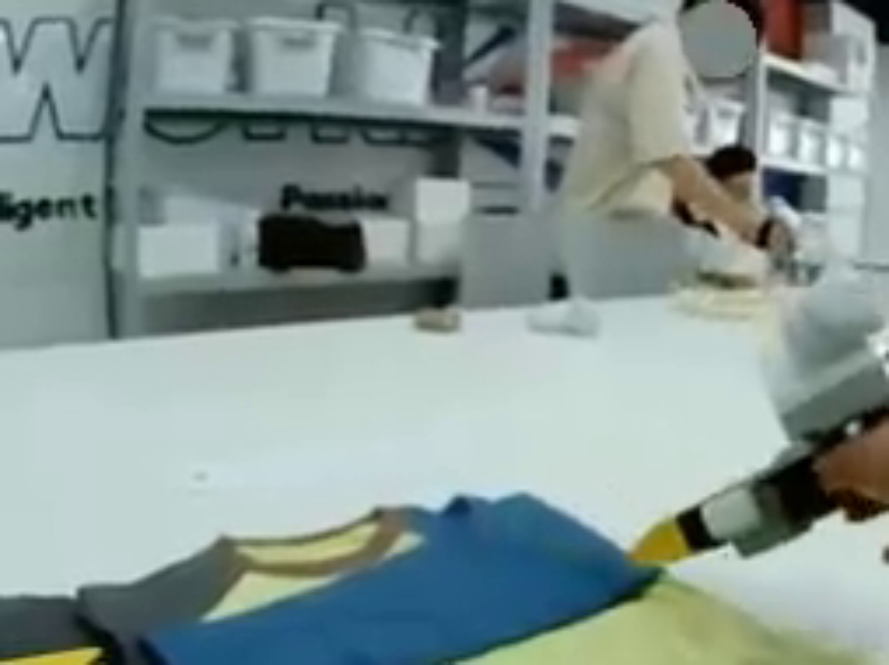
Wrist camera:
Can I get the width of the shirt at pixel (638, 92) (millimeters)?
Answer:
Around 266 millimeters, I'd say.
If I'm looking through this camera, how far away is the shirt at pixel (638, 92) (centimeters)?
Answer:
Its depth is about 178.9 centimeters.
